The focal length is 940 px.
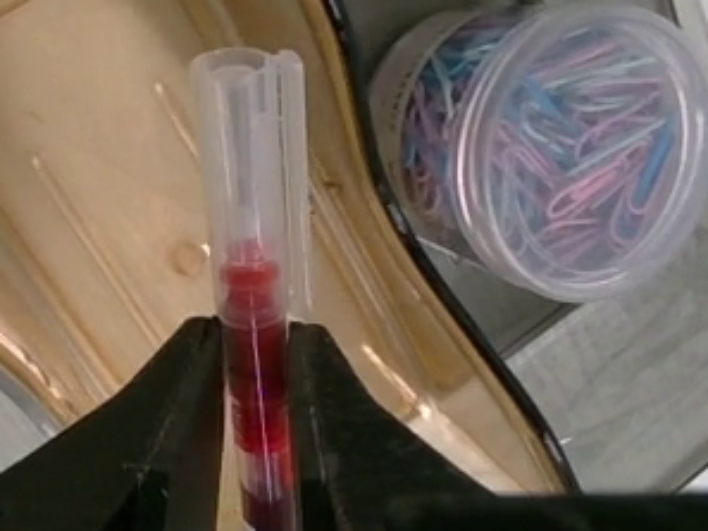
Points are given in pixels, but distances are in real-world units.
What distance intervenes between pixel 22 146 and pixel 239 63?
94mm

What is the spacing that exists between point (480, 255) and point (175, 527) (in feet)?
0.363

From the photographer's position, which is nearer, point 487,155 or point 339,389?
point 339,389

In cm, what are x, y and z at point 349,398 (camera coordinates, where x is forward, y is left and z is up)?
(10.6, 0.1, -1.5)

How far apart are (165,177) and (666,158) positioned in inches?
4.30

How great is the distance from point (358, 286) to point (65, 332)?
0.238 feet

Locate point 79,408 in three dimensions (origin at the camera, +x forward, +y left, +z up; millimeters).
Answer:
(220, 66, -34)

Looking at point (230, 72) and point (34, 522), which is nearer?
point (34, 522)

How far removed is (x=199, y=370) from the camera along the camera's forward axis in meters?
0.117

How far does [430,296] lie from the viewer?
0.191 meters

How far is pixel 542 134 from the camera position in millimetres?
181

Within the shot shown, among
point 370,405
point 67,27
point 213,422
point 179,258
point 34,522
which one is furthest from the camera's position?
point 179,258

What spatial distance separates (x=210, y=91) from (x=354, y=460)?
0.060 meters

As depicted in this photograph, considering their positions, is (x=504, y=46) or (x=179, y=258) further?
(x=179, y=258)

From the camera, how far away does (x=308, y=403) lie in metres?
0.105

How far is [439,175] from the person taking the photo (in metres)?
0.185

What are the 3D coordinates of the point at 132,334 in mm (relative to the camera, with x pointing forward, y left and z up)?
(221, 53, -16)

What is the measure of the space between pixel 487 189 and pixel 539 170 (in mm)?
12

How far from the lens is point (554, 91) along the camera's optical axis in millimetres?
179

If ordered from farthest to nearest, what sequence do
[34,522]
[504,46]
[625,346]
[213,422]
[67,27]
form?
1. [625,346]
2. [67,27]
3. [504,46]
4. [213,422]
5. [34,522]

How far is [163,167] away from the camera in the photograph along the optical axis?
0.697ft

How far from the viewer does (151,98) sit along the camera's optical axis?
20.7 cm

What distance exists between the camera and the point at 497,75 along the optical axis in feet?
0.572
